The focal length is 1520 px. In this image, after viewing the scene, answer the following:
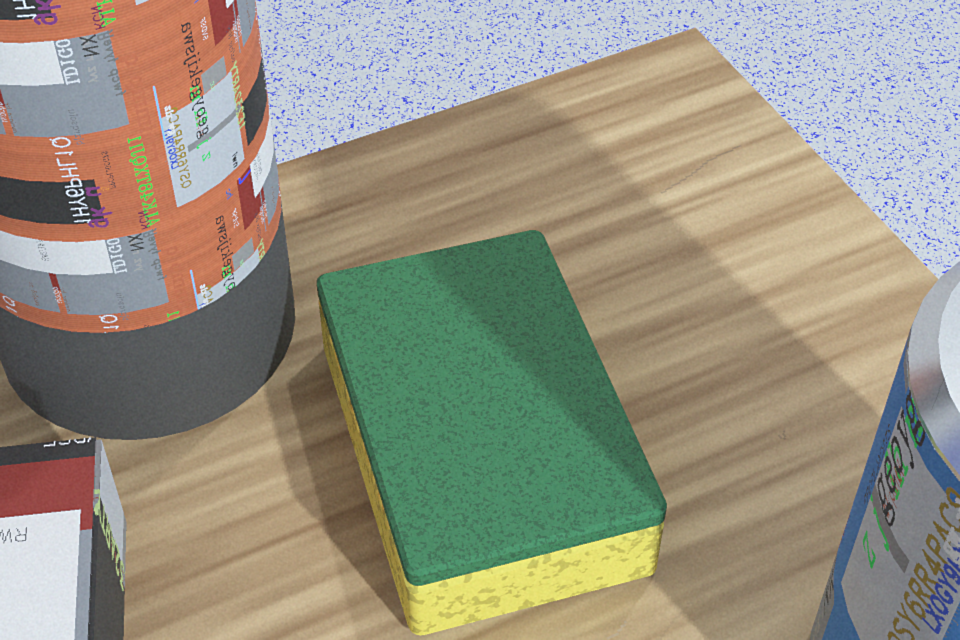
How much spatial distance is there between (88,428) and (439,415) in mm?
90

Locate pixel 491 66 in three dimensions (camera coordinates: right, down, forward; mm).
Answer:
(15, -326, 1950)

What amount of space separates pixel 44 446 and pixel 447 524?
89 mm

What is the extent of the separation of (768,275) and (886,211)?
1.430 meters

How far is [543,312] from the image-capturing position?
0.362 meters

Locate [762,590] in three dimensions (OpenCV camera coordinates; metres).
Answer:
(0.064, 0.061, 0.343)

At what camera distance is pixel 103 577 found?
316 millimetres

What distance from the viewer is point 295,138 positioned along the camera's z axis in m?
1.857

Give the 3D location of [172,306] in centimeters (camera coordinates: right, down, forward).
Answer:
(-6.9, -0.3, 34.0)

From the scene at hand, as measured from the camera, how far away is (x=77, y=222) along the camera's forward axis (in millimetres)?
314

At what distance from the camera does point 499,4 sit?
203.6 centimetres

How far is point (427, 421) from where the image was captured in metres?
0.340

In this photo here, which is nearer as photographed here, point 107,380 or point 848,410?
point 107,380

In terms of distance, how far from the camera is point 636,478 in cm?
33.0

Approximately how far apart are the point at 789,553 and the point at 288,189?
0.570 ft

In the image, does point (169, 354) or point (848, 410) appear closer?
point (169, 354)

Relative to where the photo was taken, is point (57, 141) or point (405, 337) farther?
point (405, 337)

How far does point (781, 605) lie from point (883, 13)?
1.813 m

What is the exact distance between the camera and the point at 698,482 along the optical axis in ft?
1.188

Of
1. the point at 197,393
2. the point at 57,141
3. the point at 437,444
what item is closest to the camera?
the point at 57,141

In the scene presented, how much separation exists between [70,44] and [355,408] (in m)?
0.106

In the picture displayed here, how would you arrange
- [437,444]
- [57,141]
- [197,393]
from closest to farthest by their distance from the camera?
[57,141] → [437,444] → [197,393]

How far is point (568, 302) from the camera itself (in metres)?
0.364
